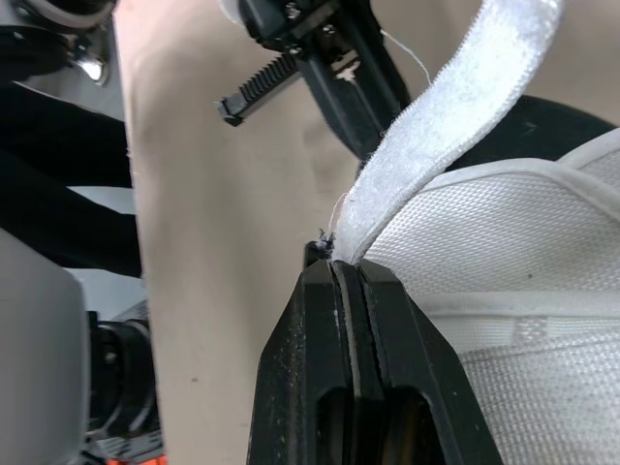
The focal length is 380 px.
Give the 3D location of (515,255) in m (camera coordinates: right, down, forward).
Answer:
(0.055, 0.006, 0.100)

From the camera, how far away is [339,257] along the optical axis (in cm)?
8.8

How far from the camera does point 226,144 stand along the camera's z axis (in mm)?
245

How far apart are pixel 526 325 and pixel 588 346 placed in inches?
0.52

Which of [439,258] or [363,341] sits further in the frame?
[439,258]

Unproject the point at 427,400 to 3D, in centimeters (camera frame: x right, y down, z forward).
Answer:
(1.8, 2.5, 5.5)

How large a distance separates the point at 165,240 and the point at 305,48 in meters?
0.166

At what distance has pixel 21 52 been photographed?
0.737 feet

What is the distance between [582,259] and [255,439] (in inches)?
3.53

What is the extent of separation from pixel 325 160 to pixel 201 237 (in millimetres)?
93

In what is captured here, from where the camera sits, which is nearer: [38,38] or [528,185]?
[528,185]

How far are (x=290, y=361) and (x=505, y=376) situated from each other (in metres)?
0.059

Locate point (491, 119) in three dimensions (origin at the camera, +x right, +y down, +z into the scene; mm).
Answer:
(31, -19, 64)

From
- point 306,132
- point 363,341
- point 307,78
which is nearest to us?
point 363,341

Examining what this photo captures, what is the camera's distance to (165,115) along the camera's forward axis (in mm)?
285

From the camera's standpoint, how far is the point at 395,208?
0.077 meters

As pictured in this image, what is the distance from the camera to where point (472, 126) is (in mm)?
65

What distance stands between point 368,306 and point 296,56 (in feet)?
0.360

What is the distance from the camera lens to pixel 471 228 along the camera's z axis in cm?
10.4

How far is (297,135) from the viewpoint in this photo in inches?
8.60

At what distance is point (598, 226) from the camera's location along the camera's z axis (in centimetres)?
9.1

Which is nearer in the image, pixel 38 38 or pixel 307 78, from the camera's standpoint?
pixel 307 78

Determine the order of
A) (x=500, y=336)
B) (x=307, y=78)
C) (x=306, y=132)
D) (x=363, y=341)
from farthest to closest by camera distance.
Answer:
(x=306, y=132), (x=307, y=78), (x=500, y=336), (x=363, y=341)
